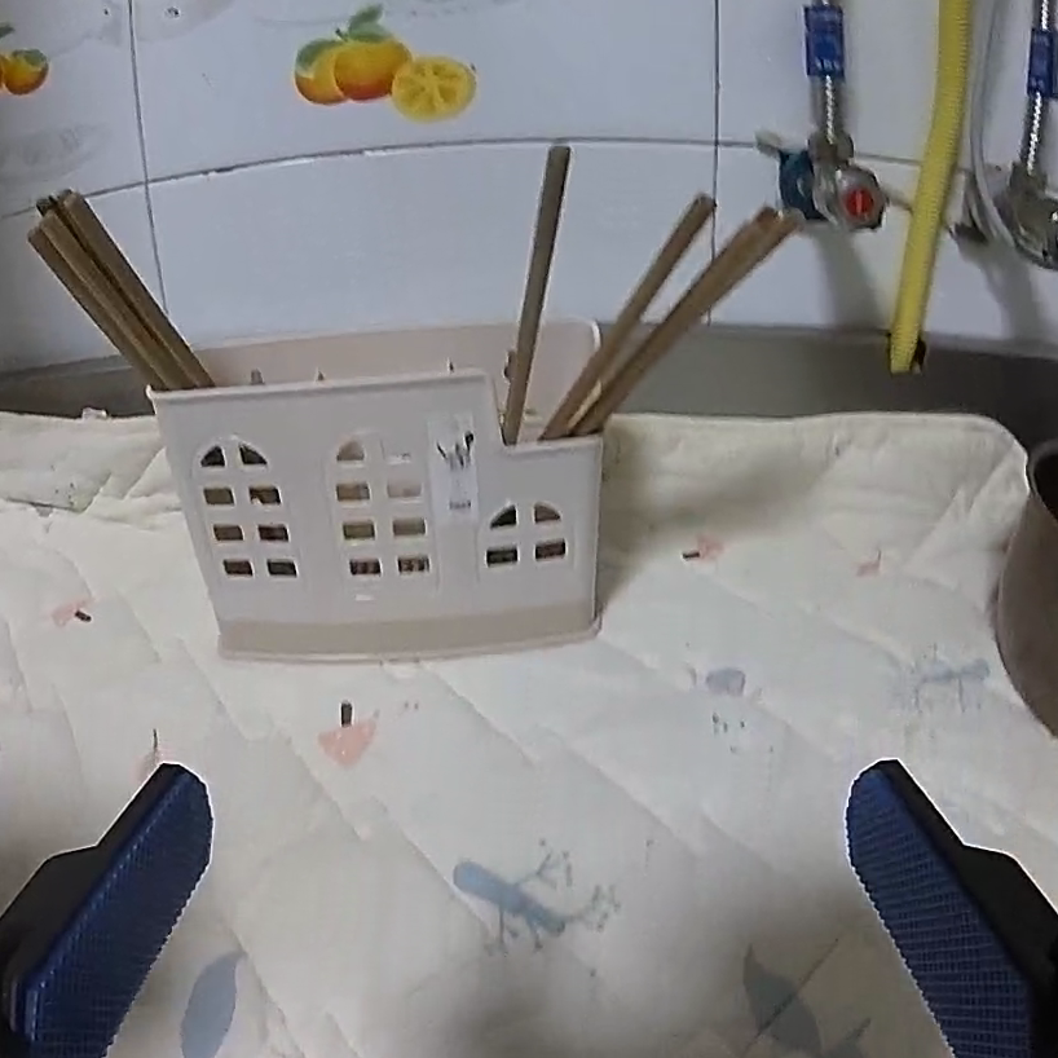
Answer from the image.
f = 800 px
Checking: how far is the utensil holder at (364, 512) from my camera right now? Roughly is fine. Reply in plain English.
The camera depth at the utensil holder at (364, 512) is 339mm.

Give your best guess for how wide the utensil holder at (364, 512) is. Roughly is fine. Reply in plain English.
The real-world width of the utensil holder at (364, 512) is close to 188mm.

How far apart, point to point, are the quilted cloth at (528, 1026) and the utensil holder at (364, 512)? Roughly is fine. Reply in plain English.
The quilted cloth at (528, 1026) and the utensil holder at (364, 512) are 216mm apart.

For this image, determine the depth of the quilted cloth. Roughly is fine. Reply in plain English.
The camera's distance to the quilted cloth comes out to 222mm.

